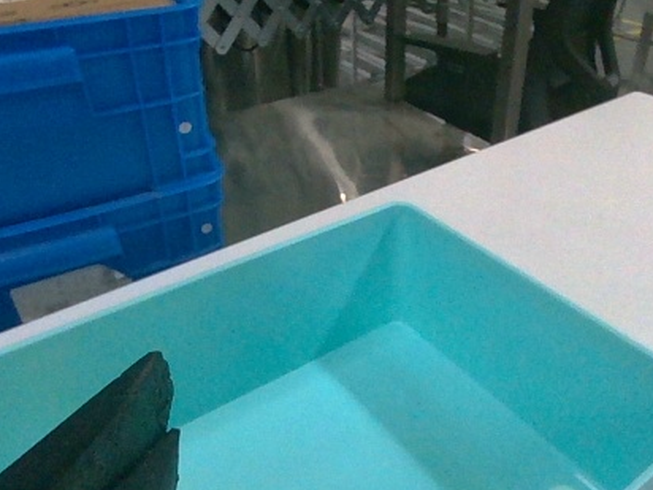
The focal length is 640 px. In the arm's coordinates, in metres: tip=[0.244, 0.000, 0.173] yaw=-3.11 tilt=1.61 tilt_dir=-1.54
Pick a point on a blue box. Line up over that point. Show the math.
Blue box: pixel (526, 294)
Where the gripper would land: below the picture
Offset right in the picture ≈ 0.076 m
Offset up in the picture ≈ 0.223 m
Picture right, in the arm's axes = (cos(yaw), sin(yaw)) = (cos(-3.11), sin(-3.11)) = (-1.000, -0.032)
Picture up, in the arm's axes = (-sin(yaw), cos(yaw)) = (0.032, -1.000)
Move = offset right × picture right + offset up × picture up = 0.076 × (-1.000, -0.032) + 0.223 × (0.032, -1.000) = (-0.069, -0.225) m
New position = tip + move = (0.244, 0.000) + (-0.069, -0.225) = (0.175, -0.225) m
Distance to move = √((-0.069)² + (-0.225)²) = 0.235 m
Lined up before moving (within 0.02 m)? 0.235 ≥ 0.02, so no
